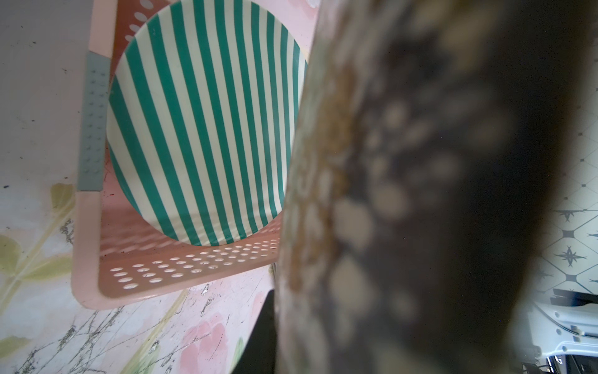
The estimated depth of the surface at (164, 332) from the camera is 8 in.
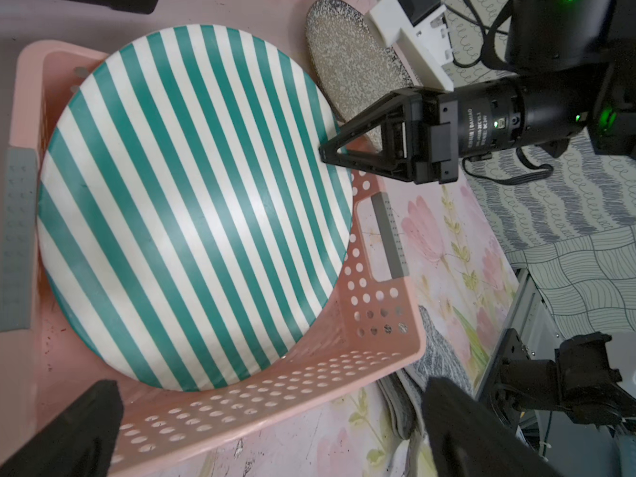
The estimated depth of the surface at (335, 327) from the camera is 14 in.
